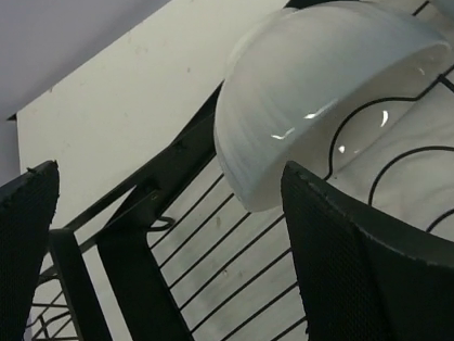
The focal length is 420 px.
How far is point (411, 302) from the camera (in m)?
0.063
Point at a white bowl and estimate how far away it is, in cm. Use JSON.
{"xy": [320, 61], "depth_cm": 16.6}
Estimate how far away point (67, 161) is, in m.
0.486
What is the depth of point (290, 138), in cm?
16.5
